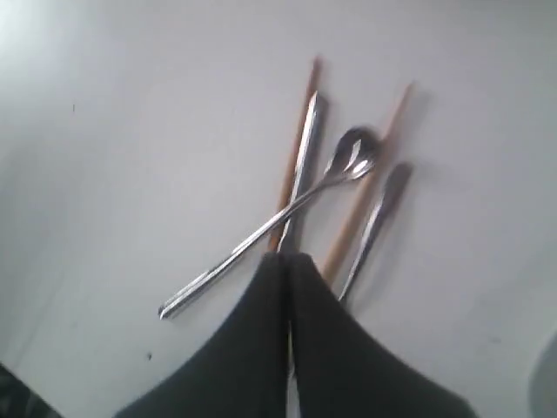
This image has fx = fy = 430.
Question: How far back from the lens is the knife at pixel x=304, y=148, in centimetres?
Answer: 28.8 centimetres

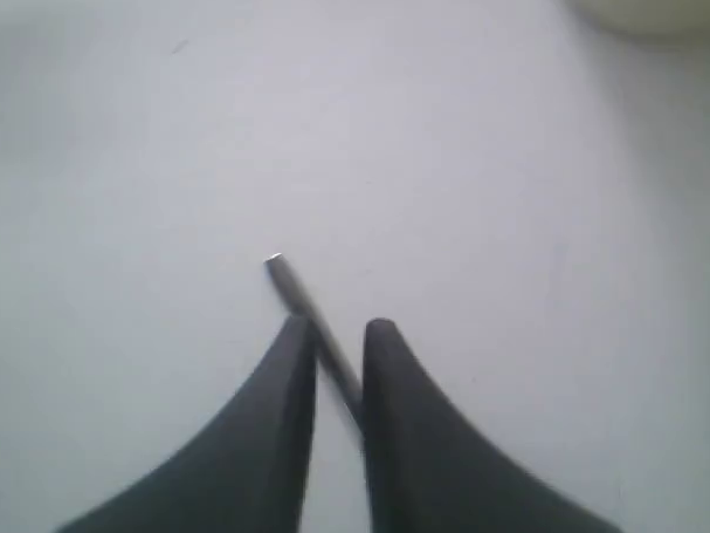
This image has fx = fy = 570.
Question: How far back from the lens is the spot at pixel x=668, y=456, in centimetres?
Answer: 27.0 centimetres

